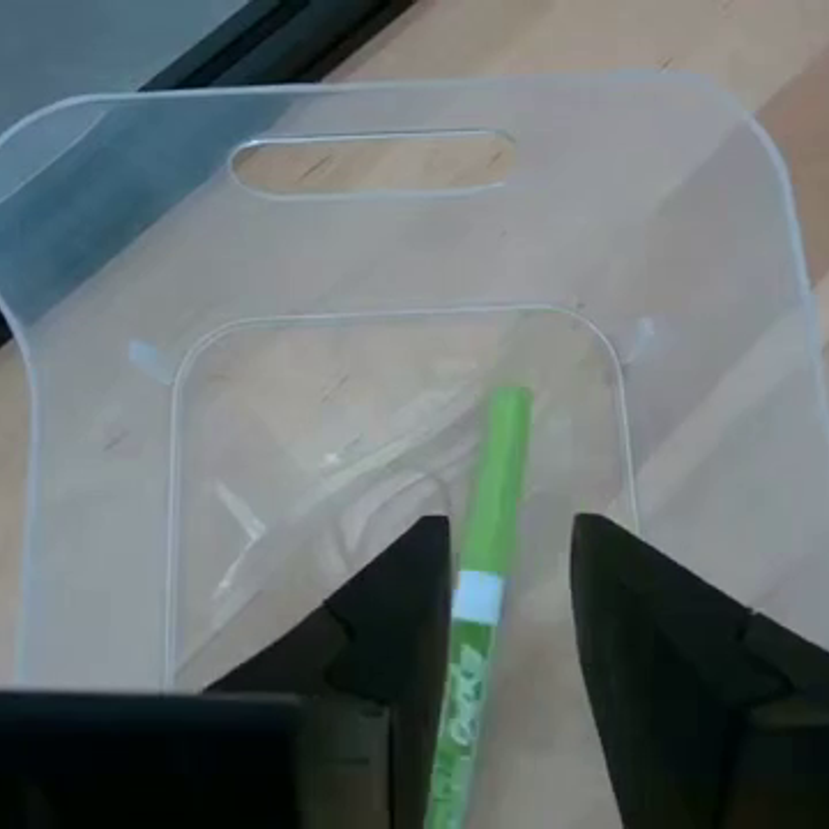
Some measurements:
the green marker at 489,542 offset from the fingertips along pointing direction (m):
0.054
